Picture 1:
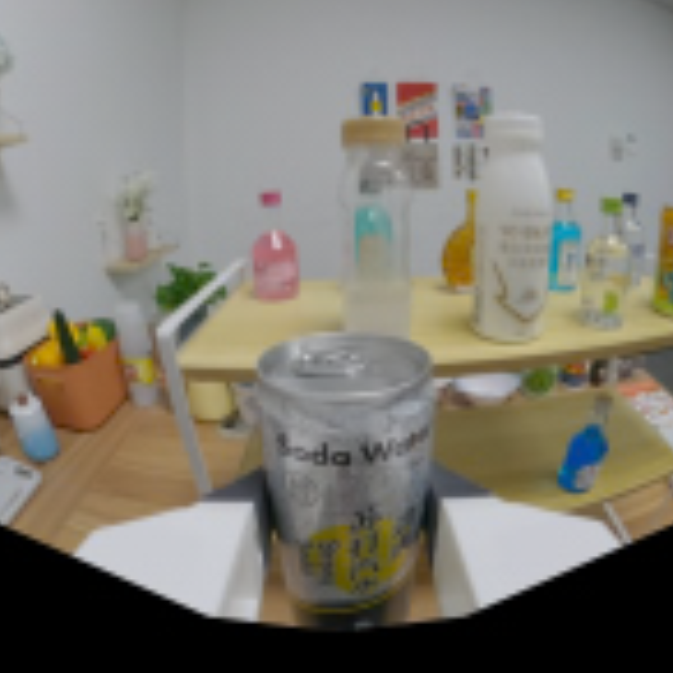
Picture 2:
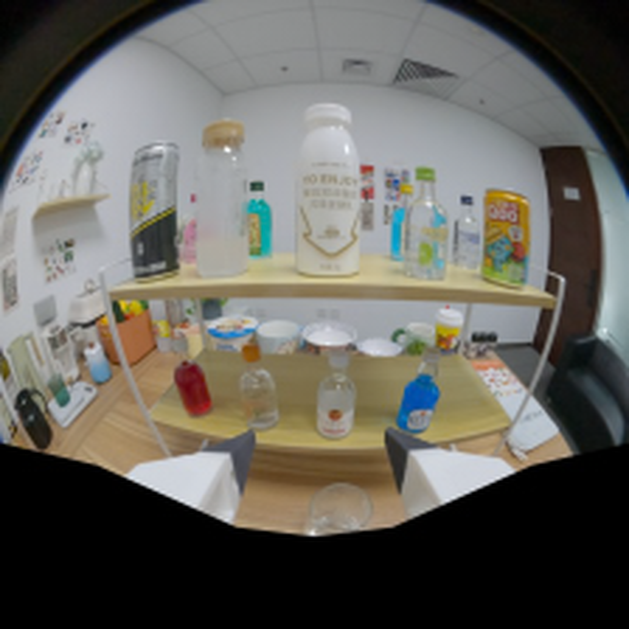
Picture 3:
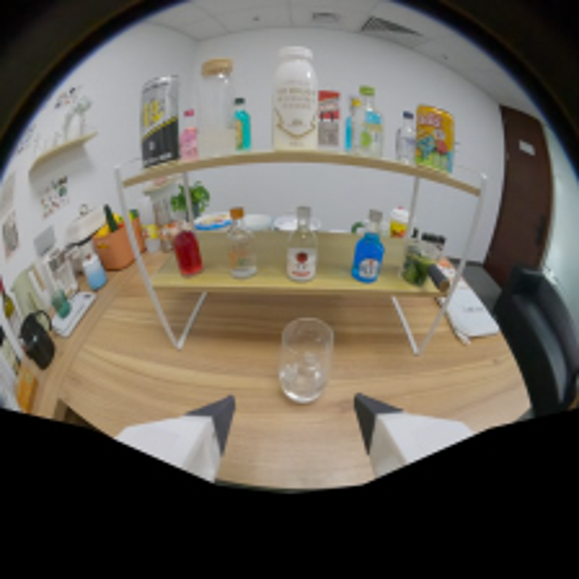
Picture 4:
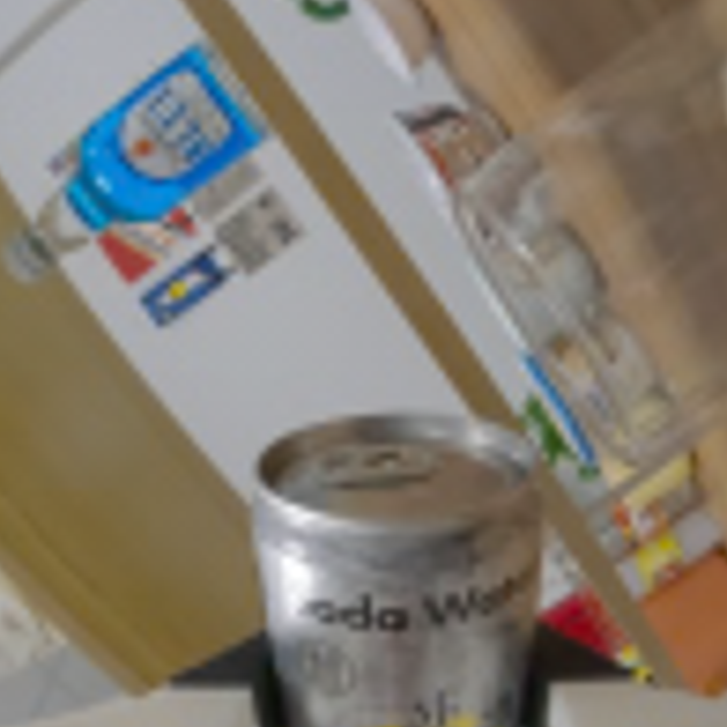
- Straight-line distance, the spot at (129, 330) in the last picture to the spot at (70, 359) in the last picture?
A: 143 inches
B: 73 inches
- B: 73 inches
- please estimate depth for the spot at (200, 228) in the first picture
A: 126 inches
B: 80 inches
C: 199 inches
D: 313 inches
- B: 80 inches
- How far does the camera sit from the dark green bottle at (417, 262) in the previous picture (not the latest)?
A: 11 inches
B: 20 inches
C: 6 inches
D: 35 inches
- A: 11 inches
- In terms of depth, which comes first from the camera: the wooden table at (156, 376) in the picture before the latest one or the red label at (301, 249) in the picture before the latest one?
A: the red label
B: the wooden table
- A: the red label
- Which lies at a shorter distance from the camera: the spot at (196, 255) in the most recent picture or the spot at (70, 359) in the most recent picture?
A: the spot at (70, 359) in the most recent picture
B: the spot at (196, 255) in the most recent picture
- A: the spot at (70, 359) in the most recent picture
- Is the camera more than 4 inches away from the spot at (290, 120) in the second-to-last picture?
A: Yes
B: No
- A: Yes
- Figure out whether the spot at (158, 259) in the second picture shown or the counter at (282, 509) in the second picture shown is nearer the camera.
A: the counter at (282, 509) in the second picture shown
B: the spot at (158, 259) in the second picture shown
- B: the spot at (158, 259) in the second picture shown
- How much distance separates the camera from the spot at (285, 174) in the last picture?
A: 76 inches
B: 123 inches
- A: 76 inches
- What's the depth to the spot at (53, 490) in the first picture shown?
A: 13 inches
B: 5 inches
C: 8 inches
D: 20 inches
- D: 20 inches
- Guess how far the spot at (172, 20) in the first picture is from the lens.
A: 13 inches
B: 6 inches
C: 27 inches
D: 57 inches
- D: 57 inches
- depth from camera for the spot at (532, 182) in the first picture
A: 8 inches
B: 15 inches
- A: 8 inches
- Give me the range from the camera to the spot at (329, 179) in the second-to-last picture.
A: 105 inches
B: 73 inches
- B: 73 inches
